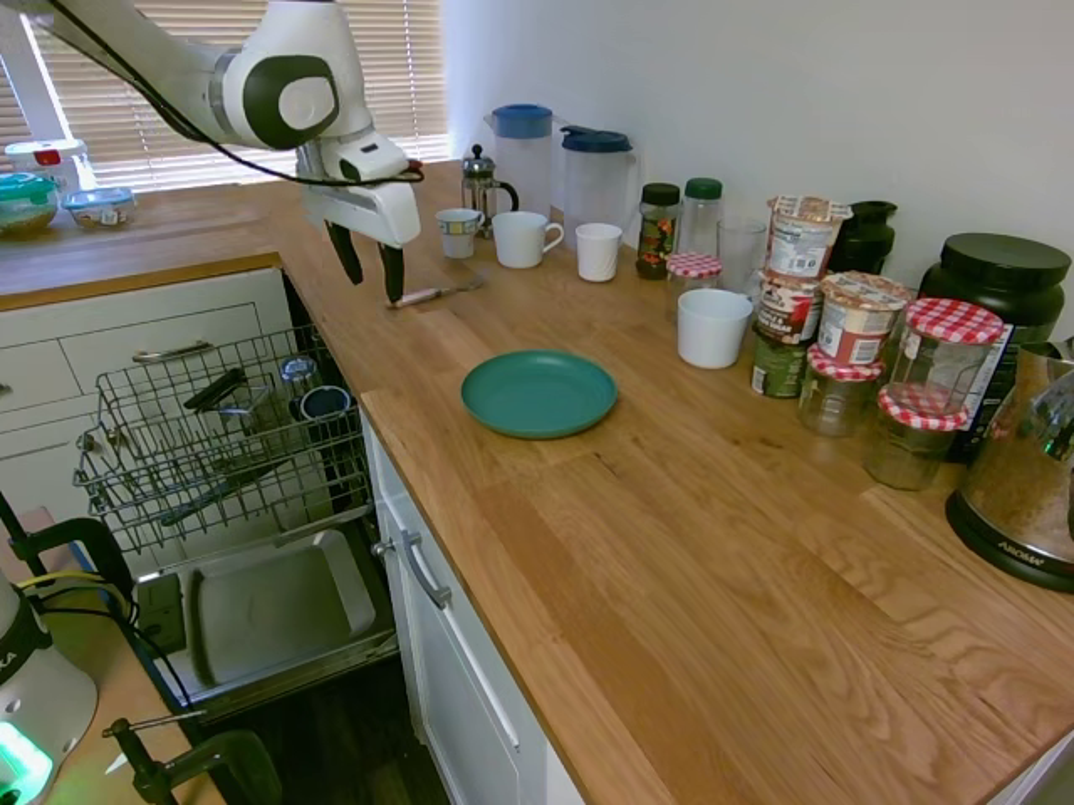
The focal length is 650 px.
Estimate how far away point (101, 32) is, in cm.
57.0
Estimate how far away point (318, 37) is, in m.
0.64
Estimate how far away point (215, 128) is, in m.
0.64
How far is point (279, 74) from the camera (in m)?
0.60
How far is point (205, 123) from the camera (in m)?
0.64
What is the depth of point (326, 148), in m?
0.71
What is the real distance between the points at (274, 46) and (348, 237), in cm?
27.0
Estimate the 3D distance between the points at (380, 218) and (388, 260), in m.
0.06
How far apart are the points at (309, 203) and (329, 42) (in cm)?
23.0
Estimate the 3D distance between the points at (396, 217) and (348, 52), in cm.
17.0
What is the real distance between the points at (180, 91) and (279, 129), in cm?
11.2
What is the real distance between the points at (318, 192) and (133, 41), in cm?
24.4
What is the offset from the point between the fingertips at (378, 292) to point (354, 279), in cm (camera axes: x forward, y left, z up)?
1.0, 3.5, 2.0
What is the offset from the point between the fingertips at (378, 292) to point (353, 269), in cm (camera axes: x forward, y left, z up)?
0.2, 3.5, 3.2
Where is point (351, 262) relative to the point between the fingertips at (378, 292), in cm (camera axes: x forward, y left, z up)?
-0.5, 3.5, 4.0
